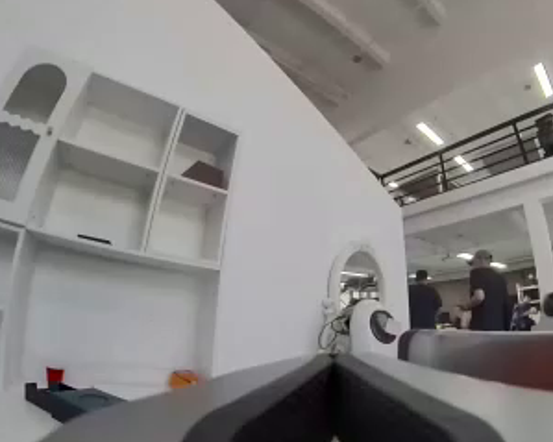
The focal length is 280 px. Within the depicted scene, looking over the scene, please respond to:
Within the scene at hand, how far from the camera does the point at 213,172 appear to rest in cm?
115.9

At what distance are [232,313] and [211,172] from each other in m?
0.625

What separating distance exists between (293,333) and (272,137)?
1130 millimetres

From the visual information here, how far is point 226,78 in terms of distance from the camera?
1.570m

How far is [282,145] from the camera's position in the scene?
168.4cm

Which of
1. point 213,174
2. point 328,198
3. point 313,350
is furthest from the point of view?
point 328,198

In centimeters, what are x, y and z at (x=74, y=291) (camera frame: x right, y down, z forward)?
(-76.1, 25.8, 93.0)

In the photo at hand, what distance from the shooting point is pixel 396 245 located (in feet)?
7.114

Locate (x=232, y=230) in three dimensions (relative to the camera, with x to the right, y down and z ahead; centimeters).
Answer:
(-21.3, 4.4, 133.8)

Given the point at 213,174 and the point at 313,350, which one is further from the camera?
the point at 313,350

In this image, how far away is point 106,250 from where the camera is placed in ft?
2.953

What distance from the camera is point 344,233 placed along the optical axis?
1.808m

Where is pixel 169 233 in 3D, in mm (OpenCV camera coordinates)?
(-453, 54, 1153)

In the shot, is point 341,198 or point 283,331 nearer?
point 283,331

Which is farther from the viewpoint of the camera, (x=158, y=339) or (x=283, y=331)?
(x=283, y=331)

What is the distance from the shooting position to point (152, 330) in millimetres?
1054

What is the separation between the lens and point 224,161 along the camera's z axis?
4.064ft

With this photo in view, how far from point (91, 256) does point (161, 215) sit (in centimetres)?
32.3

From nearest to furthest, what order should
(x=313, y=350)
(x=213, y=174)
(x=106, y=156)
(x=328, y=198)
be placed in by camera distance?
1. (x=106, y=156)
2. (x=213, y=174)
3. (x=313, y=350)
4. (x=328, y=198)

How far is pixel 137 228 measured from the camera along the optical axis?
3.679 ft

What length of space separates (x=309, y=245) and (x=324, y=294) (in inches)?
12.00

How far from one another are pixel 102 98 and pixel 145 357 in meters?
1.067

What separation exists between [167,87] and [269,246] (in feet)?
3.194
